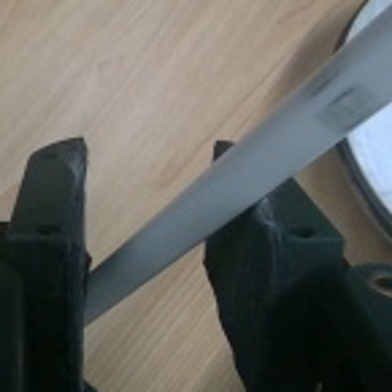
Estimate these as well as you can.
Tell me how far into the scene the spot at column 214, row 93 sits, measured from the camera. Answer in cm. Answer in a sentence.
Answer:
In this image, the depth of the spot at column 214, row 93 is roughly 30.4 cm.
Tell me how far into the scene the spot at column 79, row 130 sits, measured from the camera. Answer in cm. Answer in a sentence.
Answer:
In this image, the depth of the spot at column 79, row 130 is roughly 28.6 cm.
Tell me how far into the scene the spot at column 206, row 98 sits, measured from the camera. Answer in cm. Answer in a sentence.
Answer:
In this image, the depth of the spot at column 206, row 98 is roughly 30.2 cm.
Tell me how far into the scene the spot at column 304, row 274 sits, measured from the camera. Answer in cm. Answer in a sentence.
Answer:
In this image, the depth of the spot at column 304, row 274 is roughly 8.0 cm.
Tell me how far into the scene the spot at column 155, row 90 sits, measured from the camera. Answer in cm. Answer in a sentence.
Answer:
In this image, the depth of the spot at column 155, row 90 is roughly 30.0 cm.
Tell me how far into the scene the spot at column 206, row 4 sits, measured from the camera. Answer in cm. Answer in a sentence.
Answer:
In this image, the depth of the spot at column 206, row 4 is roughly 32.4 cm.
